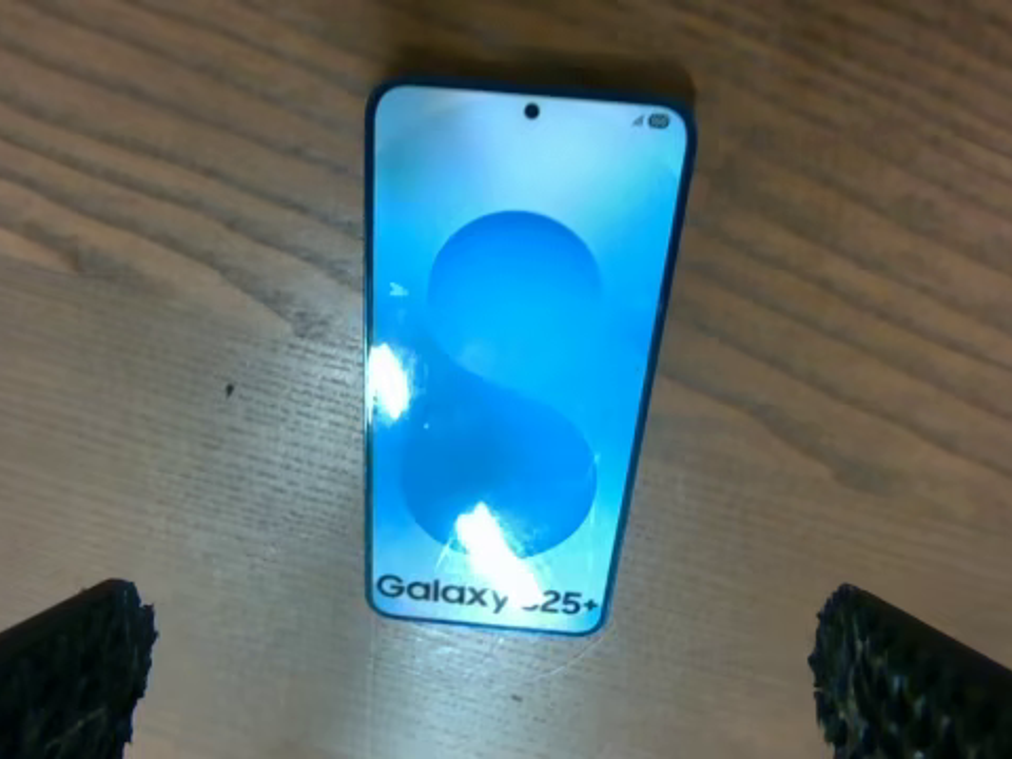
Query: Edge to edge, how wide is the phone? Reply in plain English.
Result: Looks like 7.4 cm.
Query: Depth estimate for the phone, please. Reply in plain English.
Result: 15.9 cm from the camera.
